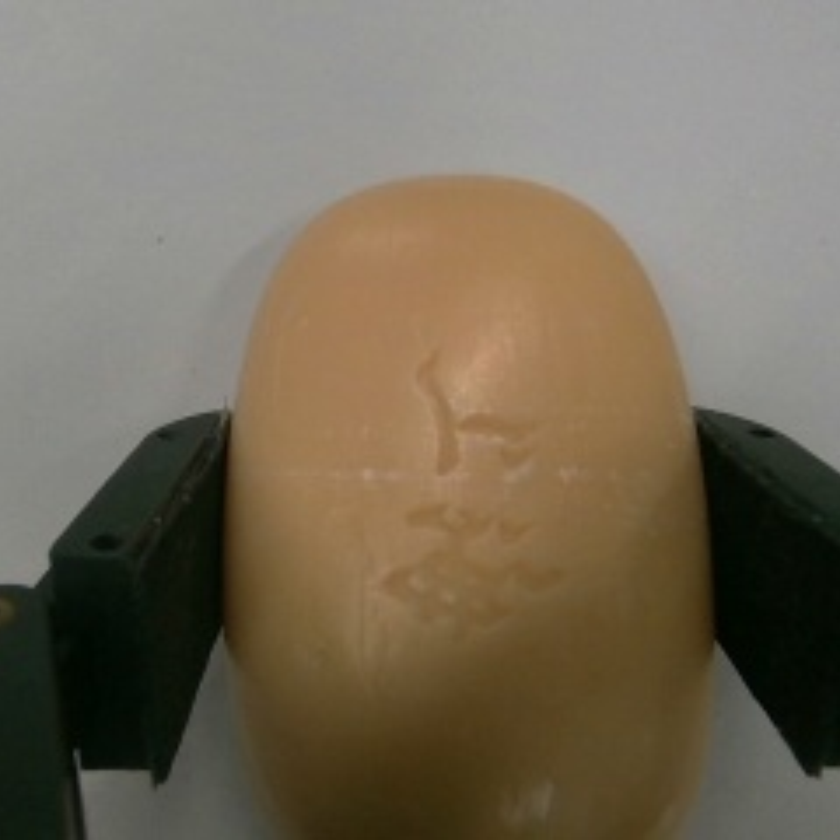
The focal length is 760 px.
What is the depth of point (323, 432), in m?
0.075
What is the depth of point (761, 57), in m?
0.127
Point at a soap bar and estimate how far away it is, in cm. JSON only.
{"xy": [467, 589], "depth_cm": 6.9}
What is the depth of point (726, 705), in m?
0.095
